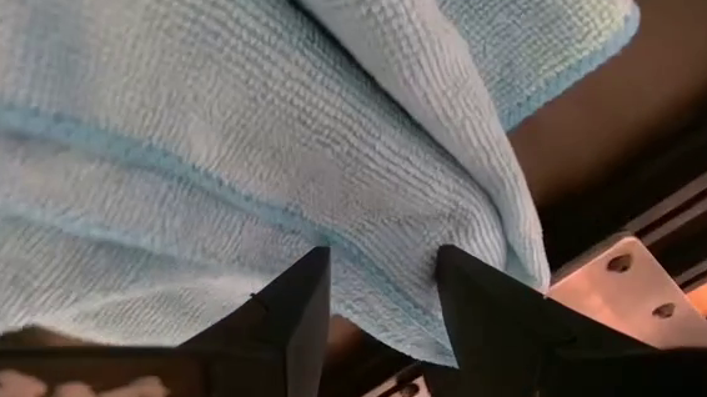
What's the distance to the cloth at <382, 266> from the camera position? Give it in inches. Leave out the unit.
4.4

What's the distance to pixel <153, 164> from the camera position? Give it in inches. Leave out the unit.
3.5

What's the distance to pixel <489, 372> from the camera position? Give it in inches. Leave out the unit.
3.0

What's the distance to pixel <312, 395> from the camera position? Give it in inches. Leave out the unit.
3.2

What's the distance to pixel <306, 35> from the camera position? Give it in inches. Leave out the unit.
3.2

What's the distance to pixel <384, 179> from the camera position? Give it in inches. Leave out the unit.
3.9

